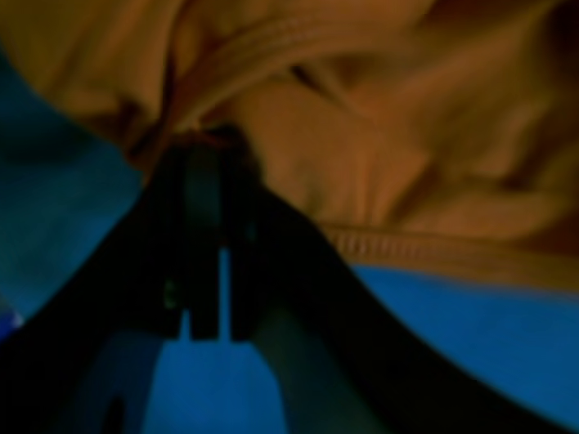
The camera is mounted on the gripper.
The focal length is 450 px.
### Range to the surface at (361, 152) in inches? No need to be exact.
5

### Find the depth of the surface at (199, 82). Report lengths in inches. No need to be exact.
5

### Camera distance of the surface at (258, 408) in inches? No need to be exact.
6

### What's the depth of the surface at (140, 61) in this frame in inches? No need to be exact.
4

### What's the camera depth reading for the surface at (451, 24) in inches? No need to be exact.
5

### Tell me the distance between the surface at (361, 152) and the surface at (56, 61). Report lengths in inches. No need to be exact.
3

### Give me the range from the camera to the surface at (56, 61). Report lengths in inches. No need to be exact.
4

